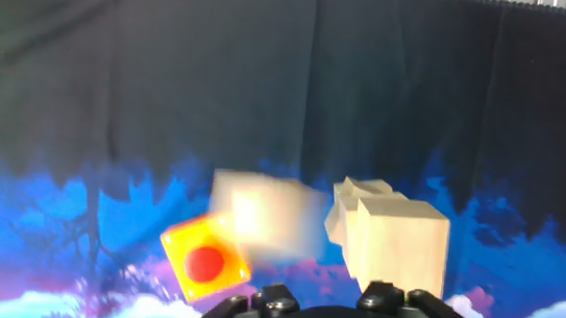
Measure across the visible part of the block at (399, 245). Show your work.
Real size ≈ 6.0 cm
Endpoints: (361, 242), (446, 250)
Size in the image = √((446 - 361)² + (250 - 242)²) = 85 px
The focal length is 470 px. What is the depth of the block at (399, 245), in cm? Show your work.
Depth = focal length · real size / size in the image = 470 · 6.0 / 85 = 33.2 cm
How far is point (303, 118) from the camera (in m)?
0.555
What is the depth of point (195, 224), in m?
0.500
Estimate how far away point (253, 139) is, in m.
0.553
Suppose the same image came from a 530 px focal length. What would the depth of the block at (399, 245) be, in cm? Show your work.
Depth = focal length · real size / size in the image = 530 · 6.0 / 85 = 37.4 cm
